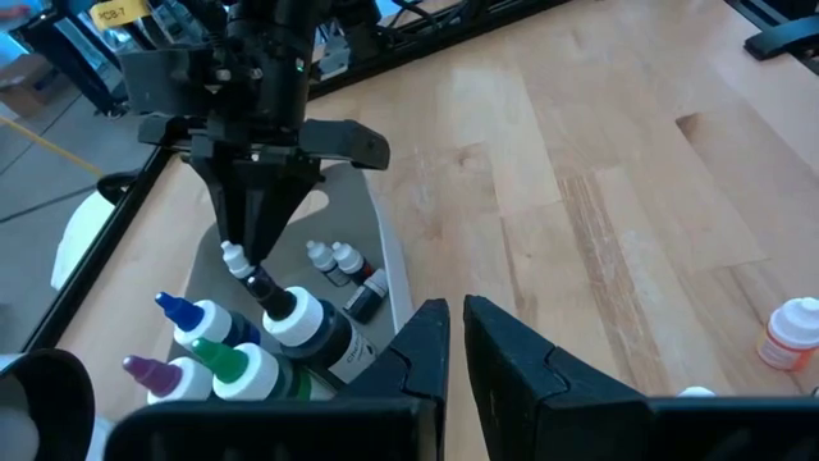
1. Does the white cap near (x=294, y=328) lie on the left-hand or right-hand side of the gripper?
Hmm, left.
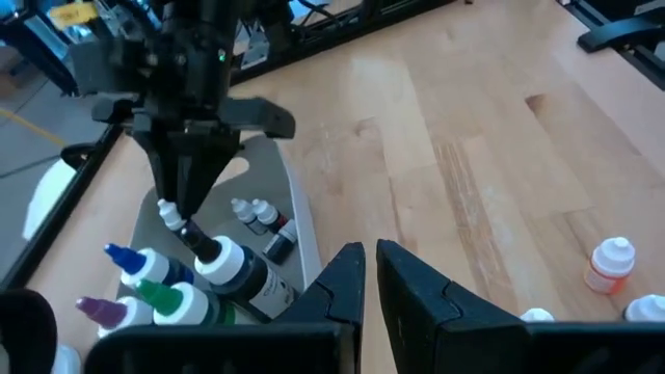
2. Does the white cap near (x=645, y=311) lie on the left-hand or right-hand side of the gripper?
Hmm, right.
